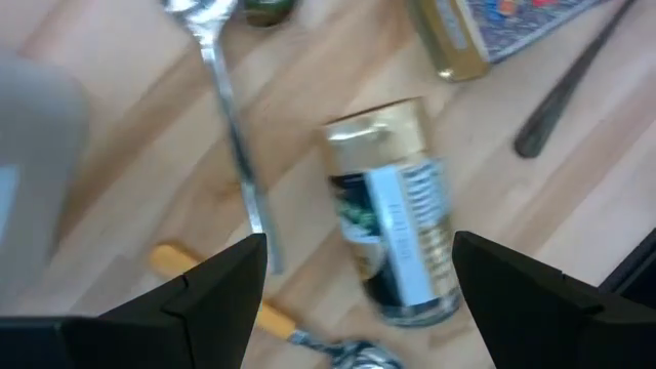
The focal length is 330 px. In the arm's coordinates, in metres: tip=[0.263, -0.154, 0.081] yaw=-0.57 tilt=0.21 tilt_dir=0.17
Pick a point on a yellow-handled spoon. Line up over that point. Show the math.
Yellow-handled spoon: pixel (359, 354)
Where the gripper would land: (334, 203)
Offset right in the picture ~ 0.022 m
Offset up in the picture ~ -0.116 m
Picture right, in the arm's axes = (cos(yaw), sin(yaw)) = (cos(-0.57), sin(-0.57)) = (0.842, -0.540)
Picture up, in the arm's axes = (-sin(yaw), cos(yaw)) = (0.540, 0.842)
Move = offset right * picture right + offset up * picture up = 0.022 * (0.842, -0.540) + (-0.116) * (0.540, 0.842) = (-0.044, -0.110) m
Target = tip + move = (0.263, -0.154) + (-0.044, -0.110) = (0.219, -0.264) m
Length of the move = sqrt((-0.044)**2 + (-0.110)**2) = 0.118 m
Lined up before moving (within 0.02 m)? 0.118 >= 0.02, so no
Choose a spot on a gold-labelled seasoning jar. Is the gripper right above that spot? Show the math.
Gold-labelled seasoning jar: pixel (385, 173)
Where the gripper would land: (334, 203)
Offset right in the picture ~ 0.020 m
Offset up in the picture ~ 0.017 m
Picture right, in the arm's axes = (cos(yaw), sin(yaw)) = (cos(-0.57), sin(-0.57)) = (0.842, -0.540)
Picture up, in the arm's axes = (-sin(yaw), cos(yaw)) = (0.540, 0.842)
Move = offset right * picture right + offset up * picture up = 0.020 * (0.842, -0.540) + 0.017 * (0.540, 0.842) = (0.026, 0.004) m
Target = tip + move = (0.263, -0.154) + (0.026, 0.004) = (0.289, -0.150) m
Length of the move = sqrt(0.026**2 + 0.004**2) = 0.026 m
Lined up (within 0.02 m)? 0.026 >= 0.02, so no
